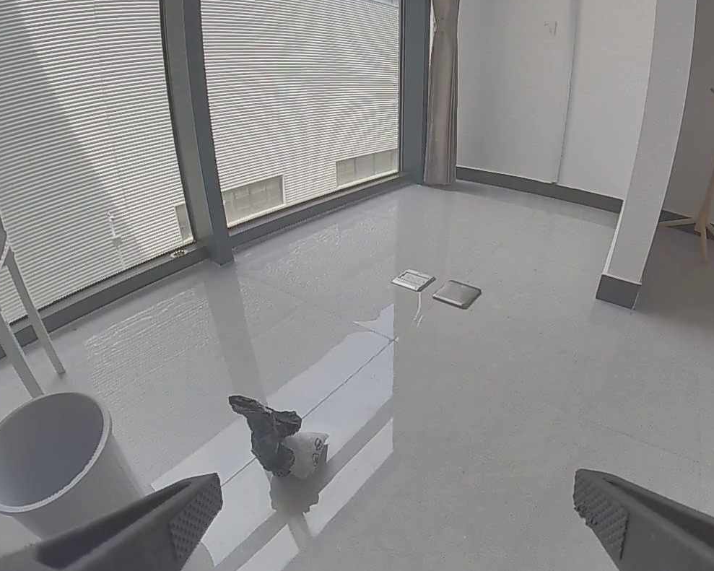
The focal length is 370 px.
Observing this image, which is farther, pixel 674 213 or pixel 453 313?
pixel 674 213

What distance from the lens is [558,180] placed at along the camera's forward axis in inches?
83.33

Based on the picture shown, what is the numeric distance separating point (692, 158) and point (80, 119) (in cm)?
281.9

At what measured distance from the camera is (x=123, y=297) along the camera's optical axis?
48.68 inches

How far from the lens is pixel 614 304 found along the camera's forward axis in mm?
1065

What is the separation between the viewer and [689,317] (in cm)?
96.9

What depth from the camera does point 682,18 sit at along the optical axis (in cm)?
63.1

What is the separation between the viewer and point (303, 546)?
52.0cm

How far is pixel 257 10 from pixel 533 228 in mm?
1589

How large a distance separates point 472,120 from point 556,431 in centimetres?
216.4

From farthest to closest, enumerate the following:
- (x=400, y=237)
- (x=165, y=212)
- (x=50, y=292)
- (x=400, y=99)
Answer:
(x=400, y=99) > (x=400, y=237) > (x=165, y=212) > (x=50, y=292)

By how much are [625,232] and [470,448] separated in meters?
0.842

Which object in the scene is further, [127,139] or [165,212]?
[165,212]

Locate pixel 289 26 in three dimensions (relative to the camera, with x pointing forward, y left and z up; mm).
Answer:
(1488, 323, 1168)

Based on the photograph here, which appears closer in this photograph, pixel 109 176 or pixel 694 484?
pixel 694 484

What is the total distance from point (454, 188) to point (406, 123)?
1.699 feet

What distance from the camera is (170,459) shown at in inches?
26.31

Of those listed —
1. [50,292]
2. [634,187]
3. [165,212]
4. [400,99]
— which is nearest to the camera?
[634,187]

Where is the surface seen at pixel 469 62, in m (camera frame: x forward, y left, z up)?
(2.122, -0.699, 1.443)

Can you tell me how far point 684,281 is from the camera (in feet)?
3.870

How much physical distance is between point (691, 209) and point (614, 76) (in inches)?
35.29

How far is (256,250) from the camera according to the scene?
60.32 inches

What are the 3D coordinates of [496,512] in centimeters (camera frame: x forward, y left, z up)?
(54.3, -23.1, -38.6)
